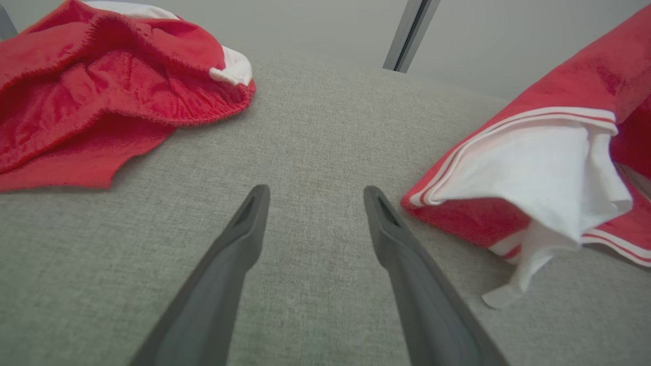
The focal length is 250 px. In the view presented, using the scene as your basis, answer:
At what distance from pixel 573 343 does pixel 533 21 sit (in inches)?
26.74

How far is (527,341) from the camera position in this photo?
0.119 m

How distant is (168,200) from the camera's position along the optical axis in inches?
5.22

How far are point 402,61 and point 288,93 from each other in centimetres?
50.3

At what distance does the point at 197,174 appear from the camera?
0.146 meters

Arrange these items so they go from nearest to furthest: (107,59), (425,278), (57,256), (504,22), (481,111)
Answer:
(425,278), (57,256), (107,59), (481,111), (504,22)

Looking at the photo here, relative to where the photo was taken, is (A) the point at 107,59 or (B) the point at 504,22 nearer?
(A) the point at 107,59

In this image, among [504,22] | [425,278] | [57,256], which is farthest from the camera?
[504,22]

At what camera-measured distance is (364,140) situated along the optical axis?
0.199 m

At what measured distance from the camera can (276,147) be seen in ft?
0.570

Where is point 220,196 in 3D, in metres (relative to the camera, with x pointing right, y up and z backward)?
(-0.058, -0.012, -0.139)

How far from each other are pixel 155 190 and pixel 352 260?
11.3 cm

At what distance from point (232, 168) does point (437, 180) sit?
0.120m

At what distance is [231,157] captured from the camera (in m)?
0.159

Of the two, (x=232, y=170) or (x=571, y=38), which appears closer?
(x=232, y=170)

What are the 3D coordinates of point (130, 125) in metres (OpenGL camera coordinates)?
(-0.120, 0.031, -0.150)

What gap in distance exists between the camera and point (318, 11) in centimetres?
54.2

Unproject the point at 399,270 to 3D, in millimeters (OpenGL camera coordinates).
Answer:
(21, -27, -70)

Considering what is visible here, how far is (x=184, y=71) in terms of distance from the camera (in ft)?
0.569

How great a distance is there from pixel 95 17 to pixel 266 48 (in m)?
0.180

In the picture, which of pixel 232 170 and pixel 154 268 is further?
pixel 232 170

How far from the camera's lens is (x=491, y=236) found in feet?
0.440

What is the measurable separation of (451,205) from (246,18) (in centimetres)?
62.1
